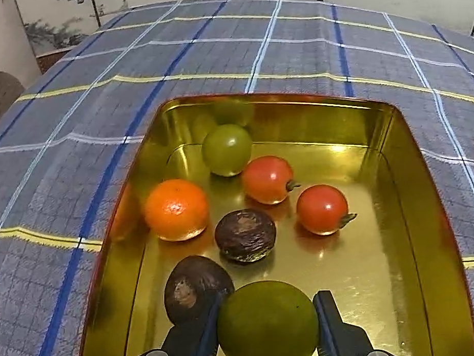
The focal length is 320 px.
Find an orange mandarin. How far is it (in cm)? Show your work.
Pixel: (176, 209)
Opposite edges: (142, 210), (209, 210)
Size in pixels = 209 − 142 = 67 px
Physical size ≈ 4.0 cm
Depth = focal length × physical size / size in pixels = 320 × 4.0 / 67 = 19.1 cm
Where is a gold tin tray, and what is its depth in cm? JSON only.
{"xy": [434, 198], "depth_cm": 16.1}
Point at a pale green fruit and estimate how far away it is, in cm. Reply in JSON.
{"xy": [227, 149], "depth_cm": 20.9}
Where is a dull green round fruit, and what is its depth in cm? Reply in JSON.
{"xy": [267, 329], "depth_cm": 10.0}
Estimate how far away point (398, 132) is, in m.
0.20
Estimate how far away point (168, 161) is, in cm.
22.7
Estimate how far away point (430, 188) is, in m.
0.17
